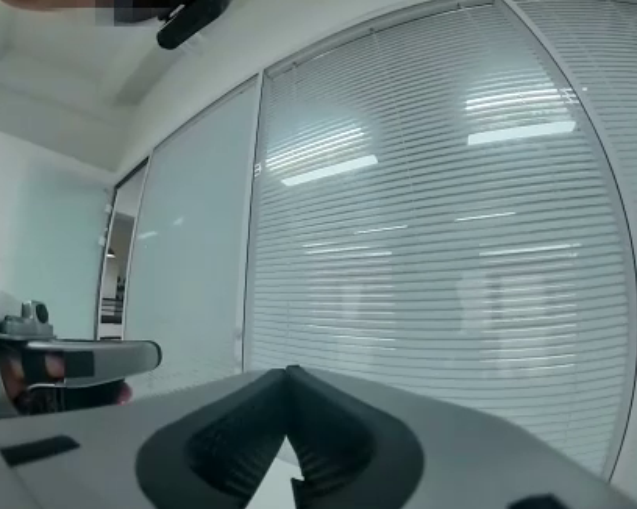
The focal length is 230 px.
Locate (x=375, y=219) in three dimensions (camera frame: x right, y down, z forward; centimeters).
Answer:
(15.7, -9.5, 64.3)

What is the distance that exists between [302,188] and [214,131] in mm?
706

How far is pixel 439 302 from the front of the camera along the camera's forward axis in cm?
54.0

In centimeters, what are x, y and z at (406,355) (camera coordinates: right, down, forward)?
(22.1, 24.5, 55.1)

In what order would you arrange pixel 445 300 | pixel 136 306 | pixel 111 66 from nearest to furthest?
pixel 445 300, pixel 136 306, pixel 111 66

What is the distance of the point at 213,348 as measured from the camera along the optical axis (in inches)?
31.90

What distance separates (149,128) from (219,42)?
0.957 m

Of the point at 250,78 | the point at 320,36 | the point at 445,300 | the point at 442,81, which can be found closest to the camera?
the point at 445,300

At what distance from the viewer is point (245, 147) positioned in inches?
36.35

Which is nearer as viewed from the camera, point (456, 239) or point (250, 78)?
point (456, 239)

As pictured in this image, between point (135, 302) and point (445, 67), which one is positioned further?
point (135, 302)

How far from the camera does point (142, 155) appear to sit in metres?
1.501

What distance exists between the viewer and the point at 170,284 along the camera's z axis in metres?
1.001

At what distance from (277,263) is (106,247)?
2189mm

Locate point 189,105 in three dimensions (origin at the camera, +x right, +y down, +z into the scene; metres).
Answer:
(-0.847, -1.032, 1.293)

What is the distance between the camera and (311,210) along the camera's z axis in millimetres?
737

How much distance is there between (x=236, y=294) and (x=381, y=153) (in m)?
0.665

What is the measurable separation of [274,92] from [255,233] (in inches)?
26.13

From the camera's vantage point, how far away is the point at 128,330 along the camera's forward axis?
1162mm

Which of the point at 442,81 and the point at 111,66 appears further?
the point at 111,66

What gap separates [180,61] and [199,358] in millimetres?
2583

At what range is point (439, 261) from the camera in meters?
0.555

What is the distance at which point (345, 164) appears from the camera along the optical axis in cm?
71.1
